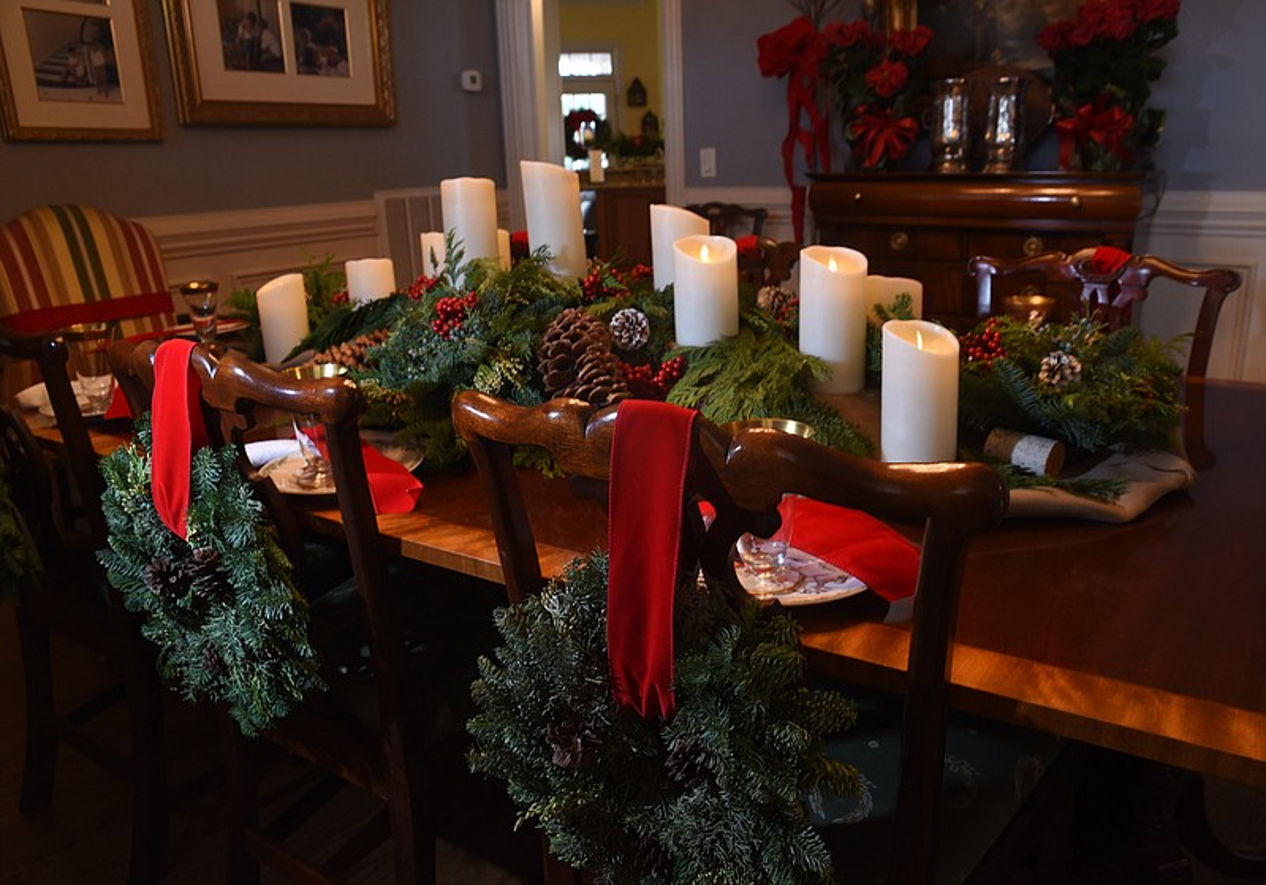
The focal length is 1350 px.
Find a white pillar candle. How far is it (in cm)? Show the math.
Location: (834, 314)
Edges: (828, 246), (842, 391)
Span in the image = √((842 - 828)² + (391 - 246)²) = 146 px
Real span ≈ 16.3 cm
Distance = focal length · real span / span in the image = 1350 · 16.3 / 146 = 150.7 cm
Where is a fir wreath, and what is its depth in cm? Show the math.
Location: (209, 584)
Edges: (136, 423), (282, 714)
Span in the image = √((282 - 136)² + (714 - 423)²) = 326 px
Real span ≈ 32.8 cm
Distance = focal length · real span / span in the image = 1350 · 32.8 / 326 = 135.8 cm
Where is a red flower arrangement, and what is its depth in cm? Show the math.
Location: (877, 89)
Edges: (864, 21), (882, 168)
Span in the image = √((882 - 864)² + (168 - 21)²) = 148 px
Real span ≈ 36.8 cm
Distance = focal length · real span / span in the image = 1350 · 36.8 / 148 = 335.7 cm
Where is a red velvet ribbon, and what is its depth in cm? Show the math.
Location: (644, 551)
Edges: (641, 713), (651, 402)
Span in the image = √((651 - 641)² + (713 - 402)²) = 311 px
Real span ≈ 24.0 cm
Distance = focal length · real span / span in the image = 1350 · 24.0 / 311 = 104.2 cm
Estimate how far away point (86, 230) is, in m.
2.846
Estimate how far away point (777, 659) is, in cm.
102.2
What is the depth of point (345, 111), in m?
3.668
